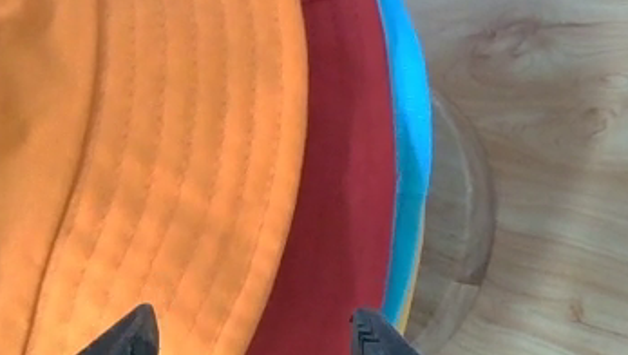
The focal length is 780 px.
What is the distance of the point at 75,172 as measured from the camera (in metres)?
0.198

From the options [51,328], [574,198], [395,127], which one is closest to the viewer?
[51,328]

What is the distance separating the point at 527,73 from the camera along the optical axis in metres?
0.344

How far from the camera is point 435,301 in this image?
13.15 inches

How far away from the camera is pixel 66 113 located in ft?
0.650

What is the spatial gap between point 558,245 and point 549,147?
0.042 m

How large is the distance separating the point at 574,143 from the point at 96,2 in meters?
0.203

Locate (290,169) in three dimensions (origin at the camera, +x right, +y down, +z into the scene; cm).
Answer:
(-0.6, -0.2, 19.6)

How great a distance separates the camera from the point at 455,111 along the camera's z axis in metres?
0.357

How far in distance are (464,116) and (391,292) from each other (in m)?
0.157

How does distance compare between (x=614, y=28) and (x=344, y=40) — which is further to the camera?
(x=614, y=28)

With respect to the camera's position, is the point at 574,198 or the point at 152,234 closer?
the point at 152,234

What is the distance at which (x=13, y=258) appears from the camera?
0.641 feet

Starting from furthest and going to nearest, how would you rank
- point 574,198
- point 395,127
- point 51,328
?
point 574,198 → point 395,127 → point 51,328

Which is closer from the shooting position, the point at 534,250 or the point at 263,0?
the point at 263,0

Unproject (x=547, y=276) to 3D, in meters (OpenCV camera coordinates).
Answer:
(0.095, 0.041, 0.318)

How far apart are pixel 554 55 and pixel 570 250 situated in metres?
0.084

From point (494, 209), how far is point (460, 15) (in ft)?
0.318

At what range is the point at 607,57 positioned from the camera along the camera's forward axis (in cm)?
32.0

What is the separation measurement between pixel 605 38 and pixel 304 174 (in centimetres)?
17.0

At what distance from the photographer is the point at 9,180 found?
19.6cm

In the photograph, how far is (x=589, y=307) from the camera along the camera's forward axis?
303 mm

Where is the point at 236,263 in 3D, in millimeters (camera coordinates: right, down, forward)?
(-20, 22, 194)
